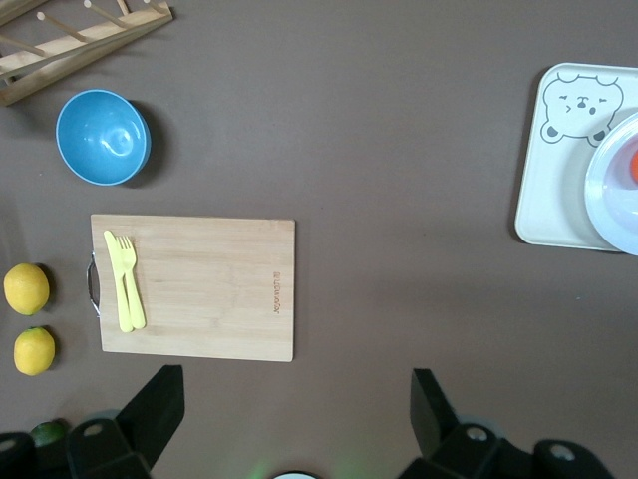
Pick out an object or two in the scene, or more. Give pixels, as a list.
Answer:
- orange [635,166]

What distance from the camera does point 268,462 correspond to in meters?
0.699

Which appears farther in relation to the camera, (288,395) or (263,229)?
(288,395)

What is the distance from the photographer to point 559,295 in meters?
0.624

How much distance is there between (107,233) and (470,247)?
0.583 metres

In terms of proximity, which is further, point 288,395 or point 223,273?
point 288,395

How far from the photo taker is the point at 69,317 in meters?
0.663

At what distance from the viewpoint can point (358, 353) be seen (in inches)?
25.78

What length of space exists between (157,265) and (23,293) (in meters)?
0.210

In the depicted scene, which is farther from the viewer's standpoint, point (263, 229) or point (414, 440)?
point (414, 440)

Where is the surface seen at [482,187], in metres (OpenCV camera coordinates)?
(0.250, -0.088, 0.598)

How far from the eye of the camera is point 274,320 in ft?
2.096

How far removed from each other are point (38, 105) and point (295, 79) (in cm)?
40.8

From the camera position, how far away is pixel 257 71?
580mm

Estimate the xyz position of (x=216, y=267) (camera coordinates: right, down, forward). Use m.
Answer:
(-0.170, 0.039, 0.625)

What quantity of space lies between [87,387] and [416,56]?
783 millimetres

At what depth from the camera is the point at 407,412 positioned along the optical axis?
0.671m

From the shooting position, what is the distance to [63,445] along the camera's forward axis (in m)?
0.106
